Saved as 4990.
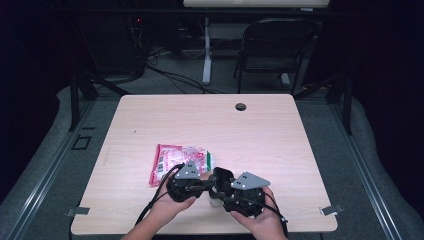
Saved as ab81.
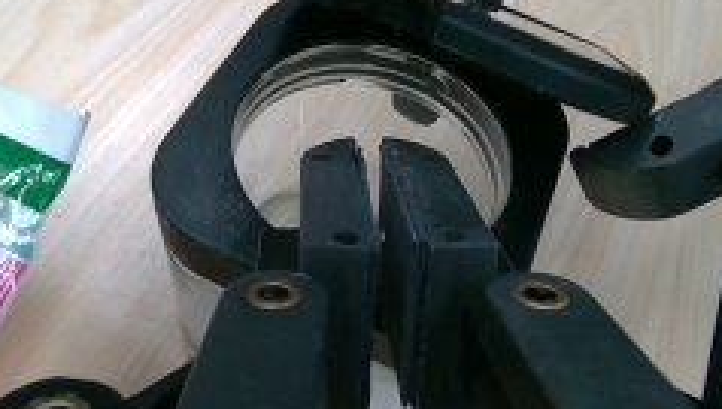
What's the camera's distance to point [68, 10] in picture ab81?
I'd say 24.7 cm.
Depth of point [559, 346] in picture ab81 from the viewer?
6.4 cm from the camera.
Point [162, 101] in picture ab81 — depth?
Roughly 23.1 cm from the viewpoint.
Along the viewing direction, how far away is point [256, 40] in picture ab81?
I'd say 12.7 cm.
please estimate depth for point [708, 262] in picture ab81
23.5 cm.
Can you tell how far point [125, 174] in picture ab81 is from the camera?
It's roughly 21.3 cm from the lens.
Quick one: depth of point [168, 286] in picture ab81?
That's 19.5 cm.
